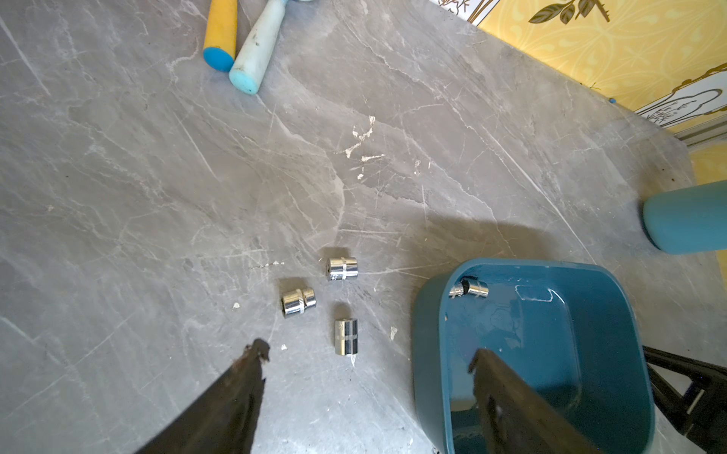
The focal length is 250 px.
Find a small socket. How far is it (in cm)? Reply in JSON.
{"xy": [299, 300], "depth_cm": 20.1}
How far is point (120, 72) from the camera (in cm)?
20.9
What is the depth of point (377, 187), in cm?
26.8
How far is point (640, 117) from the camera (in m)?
0.520
